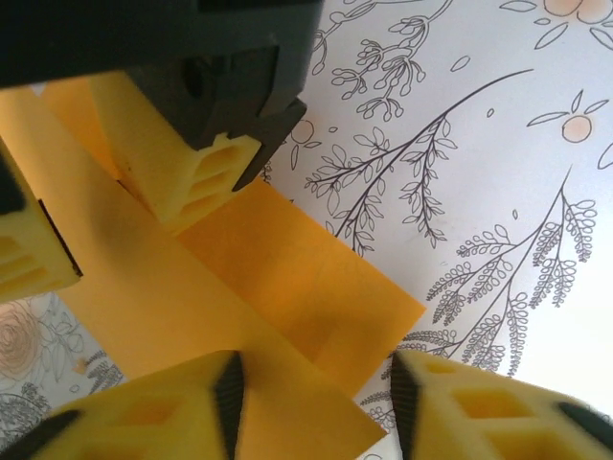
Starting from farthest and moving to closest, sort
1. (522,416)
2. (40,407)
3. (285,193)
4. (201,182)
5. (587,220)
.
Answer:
(40,407)
(285,193)
(587,220)
(201,182)
(522,416)

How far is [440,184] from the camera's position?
126mm

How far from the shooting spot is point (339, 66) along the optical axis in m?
0.137

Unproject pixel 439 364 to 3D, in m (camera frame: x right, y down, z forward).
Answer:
(0.028, 0.029, 0.080)

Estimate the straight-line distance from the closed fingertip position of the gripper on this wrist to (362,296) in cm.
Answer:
4.4

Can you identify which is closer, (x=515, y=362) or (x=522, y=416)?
(x=522, y=416)

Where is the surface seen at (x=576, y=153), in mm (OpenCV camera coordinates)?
(83, -24, 115)

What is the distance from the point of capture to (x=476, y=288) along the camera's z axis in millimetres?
122

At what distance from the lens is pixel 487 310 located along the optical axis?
0.398 ft

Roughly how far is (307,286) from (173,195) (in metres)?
0.068

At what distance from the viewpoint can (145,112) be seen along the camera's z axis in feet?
0.253

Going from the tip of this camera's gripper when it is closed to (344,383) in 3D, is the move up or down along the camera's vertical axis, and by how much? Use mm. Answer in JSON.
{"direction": "down", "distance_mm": 21}

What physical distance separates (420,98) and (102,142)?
131mm

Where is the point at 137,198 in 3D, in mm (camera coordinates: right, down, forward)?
(-48, -9, 103)

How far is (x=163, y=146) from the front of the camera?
3.02 inches

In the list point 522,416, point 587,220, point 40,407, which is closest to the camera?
point 522,416

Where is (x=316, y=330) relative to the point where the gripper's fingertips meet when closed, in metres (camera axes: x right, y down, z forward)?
(0.001, 0.002, 0.043)

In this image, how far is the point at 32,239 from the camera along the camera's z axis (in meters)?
0.066

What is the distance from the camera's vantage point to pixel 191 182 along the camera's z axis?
82mm

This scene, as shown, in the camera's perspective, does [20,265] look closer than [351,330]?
Yes

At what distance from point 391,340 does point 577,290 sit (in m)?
0.060

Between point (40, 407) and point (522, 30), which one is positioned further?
point (40, 407)

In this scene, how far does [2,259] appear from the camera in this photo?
0.218ft

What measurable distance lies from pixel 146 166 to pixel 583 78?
0.430ft

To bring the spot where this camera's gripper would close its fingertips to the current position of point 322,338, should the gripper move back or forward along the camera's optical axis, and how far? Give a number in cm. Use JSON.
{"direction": "forward", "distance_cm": 4.2}

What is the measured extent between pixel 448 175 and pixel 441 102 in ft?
0.084
